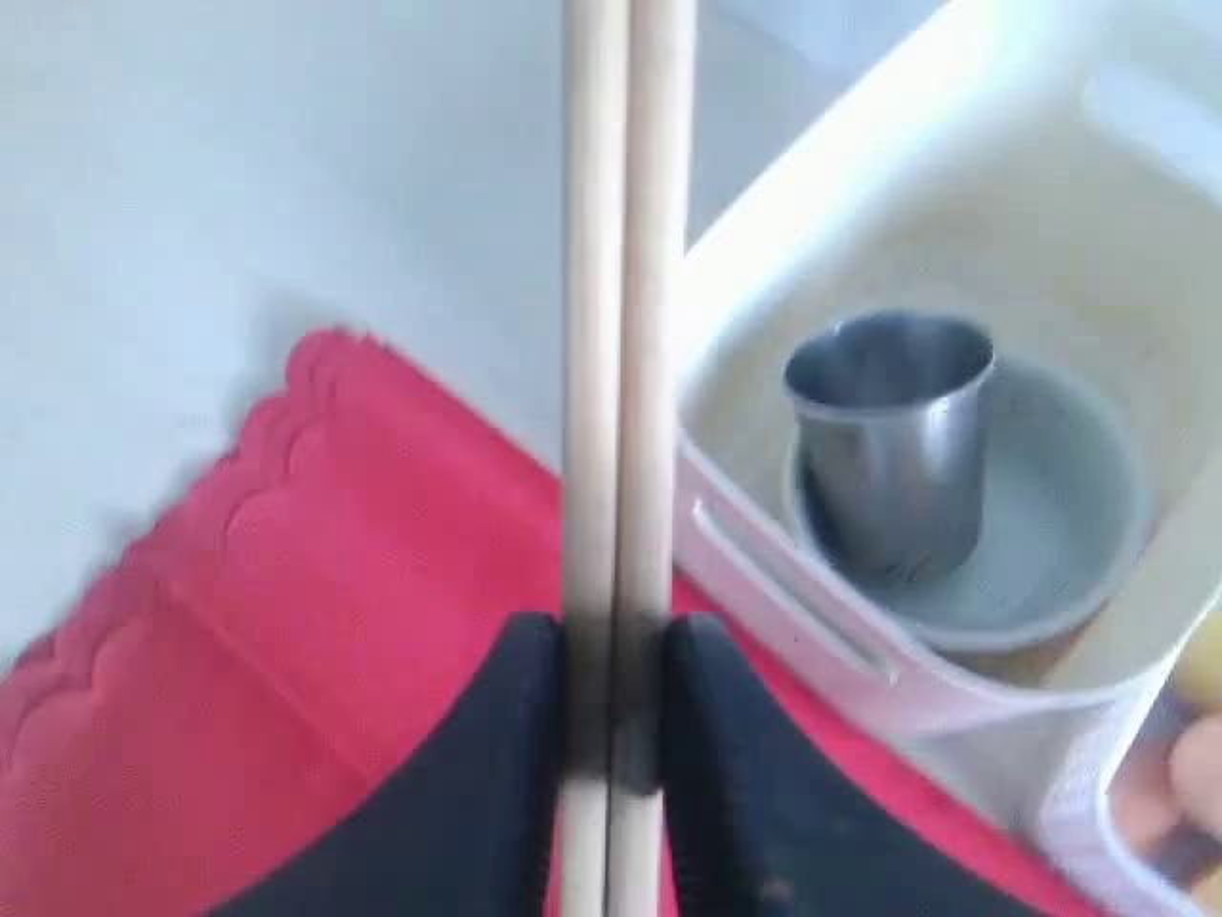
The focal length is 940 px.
If the steel cup must leave the photo by the nearest side, which way does it travel, right or left? right
Which way should the gripper drift, left or right, to steer clear of the steel cup? left
Which image half, left or right, should the arm drop a lid in so it is on the other side from the part of the pale bowl @ (1072, 556)? left
